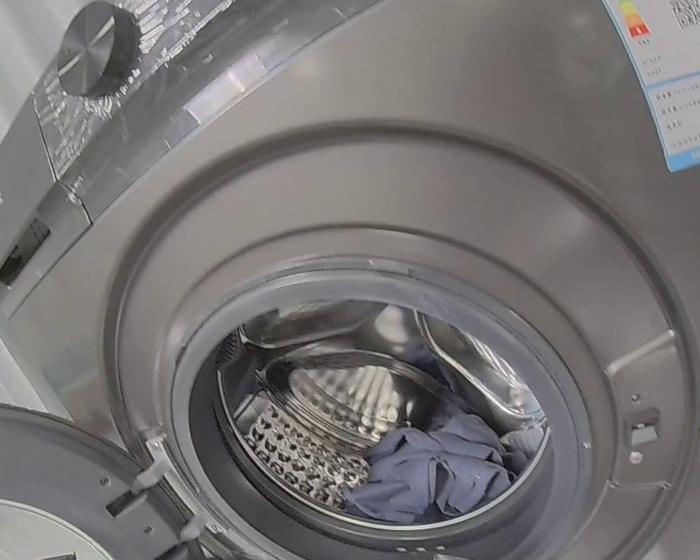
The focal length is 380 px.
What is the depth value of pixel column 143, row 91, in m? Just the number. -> 0.186
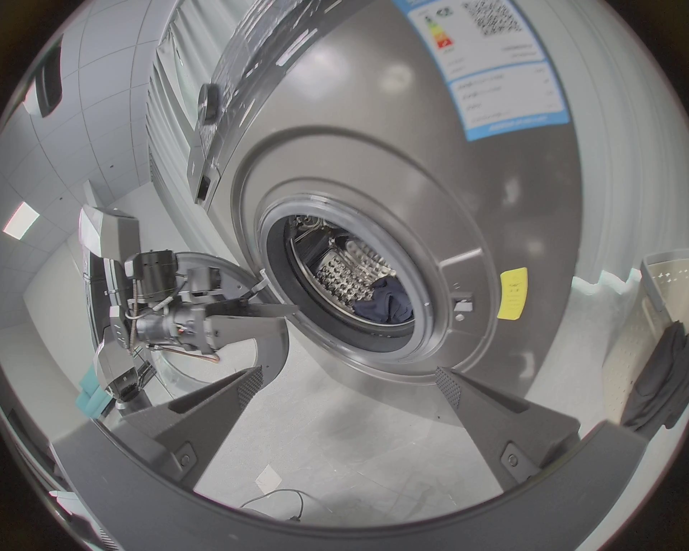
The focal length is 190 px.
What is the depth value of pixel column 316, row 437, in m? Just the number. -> 0.500
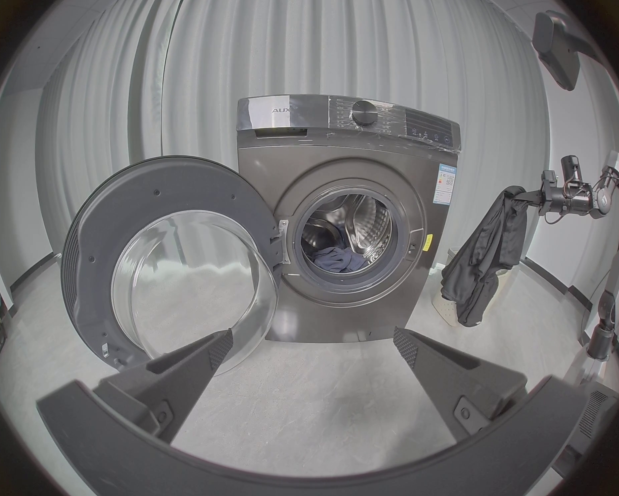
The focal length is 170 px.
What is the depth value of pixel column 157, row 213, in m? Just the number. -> 0.192
